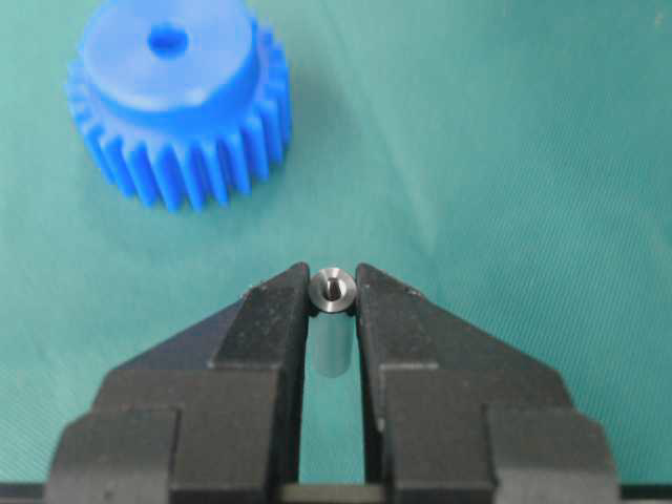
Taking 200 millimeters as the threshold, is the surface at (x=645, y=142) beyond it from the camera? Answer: yes
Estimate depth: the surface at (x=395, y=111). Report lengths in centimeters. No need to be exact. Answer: 27 centimeters
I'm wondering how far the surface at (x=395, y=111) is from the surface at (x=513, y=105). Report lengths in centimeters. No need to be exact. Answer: 5 centimeters
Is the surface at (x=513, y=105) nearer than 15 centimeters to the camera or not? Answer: no
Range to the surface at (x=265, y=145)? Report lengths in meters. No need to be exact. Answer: 0.25 meters
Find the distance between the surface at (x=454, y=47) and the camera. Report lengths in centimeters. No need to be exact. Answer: 29 centimeters
